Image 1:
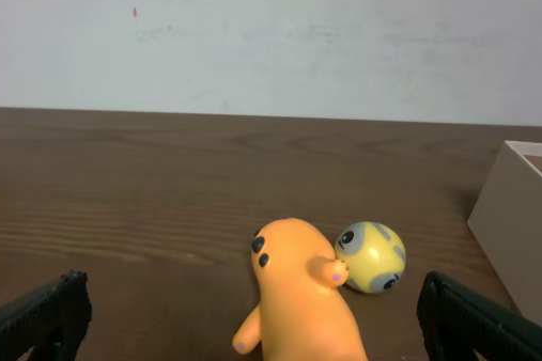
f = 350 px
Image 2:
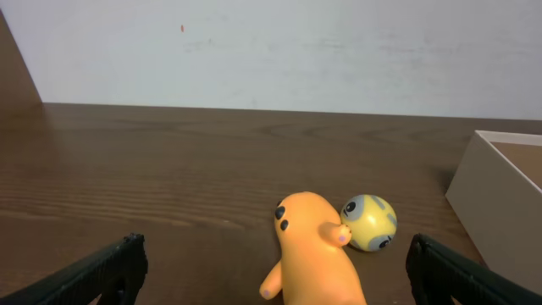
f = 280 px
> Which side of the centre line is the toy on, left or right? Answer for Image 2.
right
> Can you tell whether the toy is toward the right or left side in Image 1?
right
